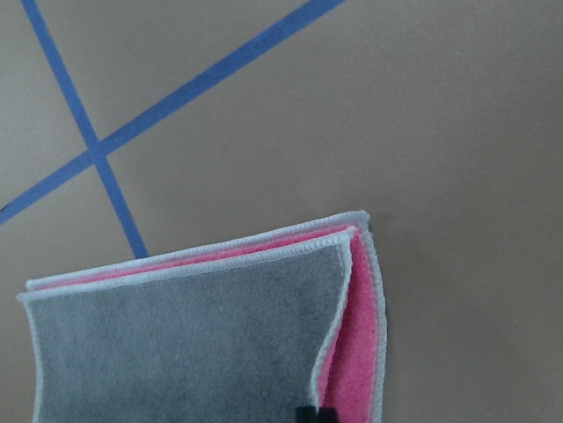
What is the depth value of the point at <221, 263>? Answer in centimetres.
22.3 centimetres
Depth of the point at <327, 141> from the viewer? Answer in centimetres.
20.8 centimetres
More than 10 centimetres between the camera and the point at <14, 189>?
Yes
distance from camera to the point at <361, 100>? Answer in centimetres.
20.0 centimetres
